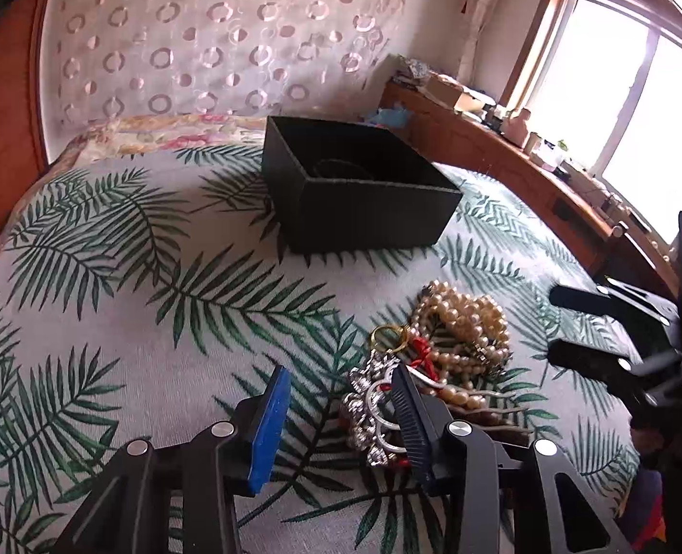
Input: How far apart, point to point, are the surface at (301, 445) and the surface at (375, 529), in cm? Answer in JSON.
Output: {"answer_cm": 5.2}
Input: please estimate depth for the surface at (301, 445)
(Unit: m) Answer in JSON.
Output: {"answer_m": 0.114}
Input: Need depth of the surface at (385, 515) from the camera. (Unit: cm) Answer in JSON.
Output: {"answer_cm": 9.8}
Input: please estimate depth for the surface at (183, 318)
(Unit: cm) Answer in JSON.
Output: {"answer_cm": 14.2}
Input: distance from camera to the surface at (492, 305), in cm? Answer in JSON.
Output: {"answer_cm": 17.8}
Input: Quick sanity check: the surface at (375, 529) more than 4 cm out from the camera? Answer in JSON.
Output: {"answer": true}
